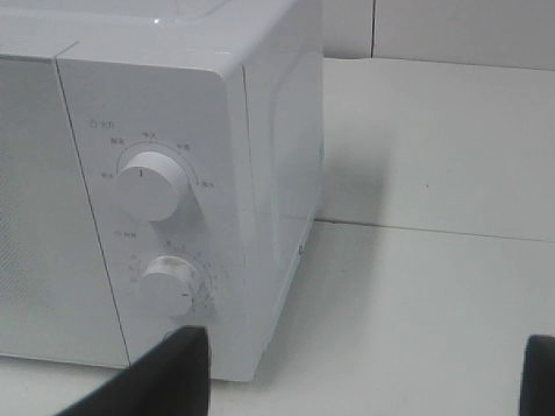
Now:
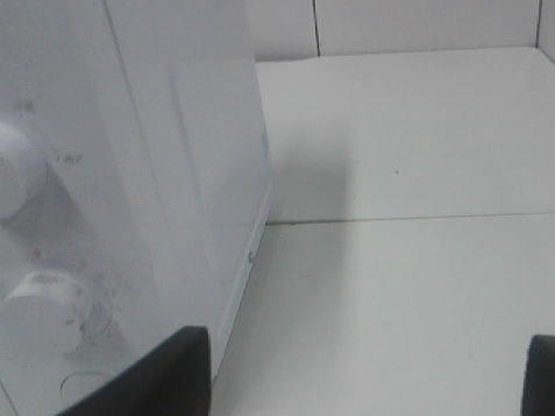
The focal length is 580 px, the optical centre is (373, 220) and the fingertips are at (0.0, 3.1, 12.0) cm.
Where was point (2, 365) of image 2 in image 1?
[125, 317]
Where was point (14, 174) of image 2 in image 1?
[173, 193]
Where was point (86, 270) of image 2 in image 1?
[200, 259]
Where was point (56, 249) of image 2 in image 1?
[182, 243]
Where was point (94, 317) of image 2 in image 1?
[199, 293]
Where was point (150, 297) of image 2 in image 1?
[239, 283]
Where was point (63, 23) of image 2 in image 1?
[219, 97]
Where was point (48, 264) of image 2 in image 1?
[174, 252]
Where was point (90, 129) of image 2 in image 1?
[222, 166]
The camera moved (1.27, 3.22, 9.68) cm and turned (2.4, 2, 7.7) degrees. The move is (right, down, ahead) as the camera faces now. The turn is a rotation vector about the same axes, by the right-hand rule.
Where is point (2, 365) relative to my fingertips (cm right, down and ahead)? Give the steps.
Match in image 1: (125, 317)
Lens distortion: small
Corrected for the turn = (125, 317) rotated by (-2.4, -2, -7.7) degrees = (116, 378)
Shift in x = 116 - 2 = 114 px
Pixels from centre = 116 - 373 = -257 px
Depth = (focal length * move right - pixels from centre * move ahead) / shift = (580 * 1.27 - (-257) * 9.68) / 114 = (736.6 - (-2487.76)) / 114 = 3224.36 / 114 = 28.3 cm
Right of the camera ~ -17.9 cm
Down from the camera ~ 7.0 cm
From the fingertips = (right, down, depth) - fingertips = (-17.9, 7.0, 28.3) - (0.0, 3.1, 12.0) = (-17.9, 3.9, 16.3) cm
Between the fingers? no
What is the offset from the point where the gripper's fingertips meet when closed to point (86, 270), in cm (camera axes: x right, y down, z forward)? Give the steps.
Match in image 1: (200, 259)
Lens distortion: small
Corrected for the turn = (200, 259) rotated by (-2.4, -2, -7.7) degrees = (185, 309)
Shift in x = 185 - 86 = 99 px
Pixels from centre = 185 - 373 = -188 px
Depth = (focal length * move right - pixels from centre * move ahead) / shift = (580 * 1.27 - (-188) * 9.68) / 99 = (736.6 - (-1819.84)) / 99 = 2556.44 / 99 = 25.8 cm
Right of the camera = (x - centre x) * depth / focal length = (86 - 373) * 25.8 / 580 = -12.8 cm
Down from the camera = (y - centre y) * depth / focal length = (270 - 220) * 25.8 / 580 = 2.2 cm
From the fingertips = (right, down, depth) - fingertips = (-12.8, 2.2, 25.8) - (0.0, 3.1, 12.0) = (-12.8, -0.9, 13.8) cm
Between the fingers? no
